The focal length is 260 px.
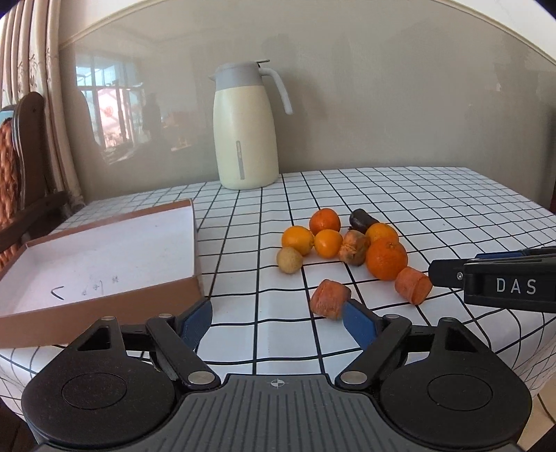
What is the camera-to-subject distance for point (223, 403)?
0.051 metres

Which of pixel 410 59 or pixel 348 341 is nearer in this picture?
pixel 348 341

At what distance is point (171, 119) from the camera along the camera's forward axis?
0.578 m

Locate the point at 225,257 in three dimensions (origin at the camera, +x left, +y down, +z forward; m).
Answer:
(0.063, 0.020, 0.306)

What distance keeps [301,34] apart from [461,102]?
501 mm

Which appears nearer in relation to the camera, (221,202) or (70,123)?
(221,202)

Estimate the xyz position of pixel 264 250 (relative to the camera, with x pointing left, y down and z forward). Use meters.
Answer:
(0.016, 0.011, 0.313)

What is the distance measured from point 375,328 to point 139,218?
1.189 feet

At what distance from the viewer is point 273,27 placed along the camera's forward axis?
47.9cm

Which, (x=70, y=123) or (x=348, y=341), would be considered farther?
(x=70, y=123)

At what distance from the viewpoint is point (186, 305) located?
20.1cm

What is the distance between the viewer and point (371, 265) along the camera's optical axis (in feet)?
0.763

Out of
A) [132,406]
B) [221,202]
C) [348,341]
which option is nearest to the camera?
[132,406]

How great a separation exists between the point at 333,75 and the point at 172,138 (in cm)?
43.9

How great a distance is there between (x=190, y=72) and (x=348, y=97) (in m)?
0.401

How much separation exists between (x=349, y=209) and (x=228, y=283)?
236 millimetres

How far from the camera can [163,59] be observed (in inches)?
19.69

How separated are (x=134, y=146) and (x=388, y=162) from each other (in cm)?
69.6

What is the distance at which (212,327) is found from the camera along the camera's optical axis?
0.679ft

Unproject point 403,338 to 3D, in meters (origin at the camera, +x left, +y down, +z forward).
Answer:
(-0.044, 0.034, 0.079)

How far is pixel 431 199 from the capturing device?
16.42 inches

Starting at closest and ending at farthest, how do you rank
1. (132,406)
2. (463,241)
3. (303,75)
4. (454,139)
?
(132,406), (463,241), (303,75), (454,139)

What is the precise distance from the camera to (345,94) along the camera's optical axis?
56.2cm
